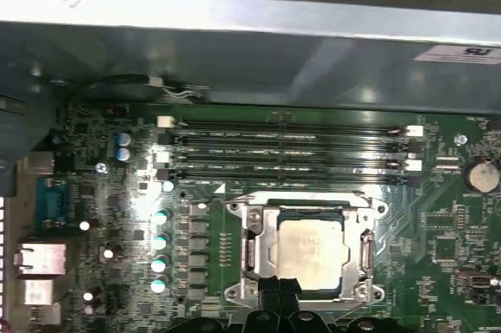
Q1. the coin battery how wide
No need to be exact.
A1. 2 centimetres or so.

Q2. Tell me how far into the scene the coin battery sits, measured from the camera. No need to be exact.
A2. I'd say 22 centimetres.

